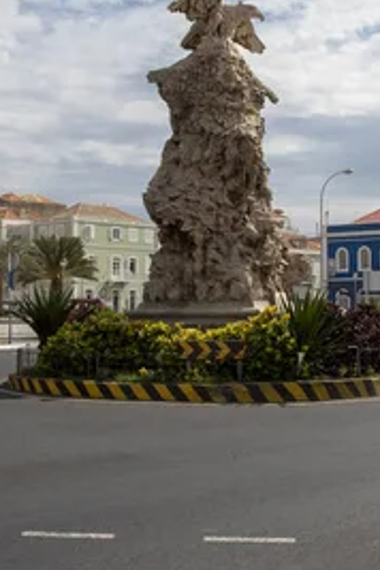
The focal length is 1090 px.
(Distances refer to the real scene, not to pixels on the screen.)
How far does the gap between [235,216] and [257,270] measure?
44.3 inches

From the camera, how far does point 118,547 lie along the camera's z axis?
7110 mm

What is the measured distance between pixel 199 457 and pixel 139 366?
689 centimetres

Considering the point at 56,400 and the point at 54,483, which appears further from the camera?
the point at 56,400

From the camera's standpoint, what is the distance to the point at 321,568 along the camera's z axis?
653 cm

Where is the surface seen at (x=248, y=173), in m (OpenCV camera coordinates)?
(1.13, -2.13, 20.94)

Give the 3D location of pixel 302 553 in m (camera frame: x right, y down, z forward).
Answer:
(0.69, 1.64, 6.91)

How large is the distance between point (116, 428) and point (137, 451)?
2.13 meters

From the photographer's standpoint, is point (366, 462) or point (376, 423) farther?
point (376, 423)

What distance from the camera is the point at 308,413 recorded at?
15.0 m

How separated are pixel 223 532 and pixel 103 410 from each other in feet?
27.3

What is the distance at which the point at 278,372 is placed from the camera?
1712cm

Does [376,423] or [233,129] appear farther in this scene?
[233,129]

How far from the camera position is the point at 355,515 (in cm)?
808

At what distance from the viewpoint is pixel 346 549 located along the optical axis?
7.02m

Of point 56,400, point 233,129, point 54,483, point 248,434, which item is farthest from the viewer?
point 233,129

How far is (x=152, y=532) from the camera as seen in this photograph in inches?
297

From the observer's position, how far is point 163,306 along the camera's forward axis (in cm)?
2104

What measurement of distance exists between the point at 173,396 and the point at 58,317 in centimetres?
434

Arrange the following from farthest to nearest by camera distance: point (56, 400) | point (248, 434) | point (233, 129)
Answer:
1. point (233, 129)
2. point (56, 400)
3. point (248, 434)

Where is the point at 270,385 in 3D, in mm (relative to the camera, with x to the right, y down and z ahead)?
(1193, 1478, 16521)

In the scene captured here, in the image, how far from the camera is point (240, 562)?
6709 millimetres

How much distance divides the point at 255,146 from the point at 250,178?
630 mm
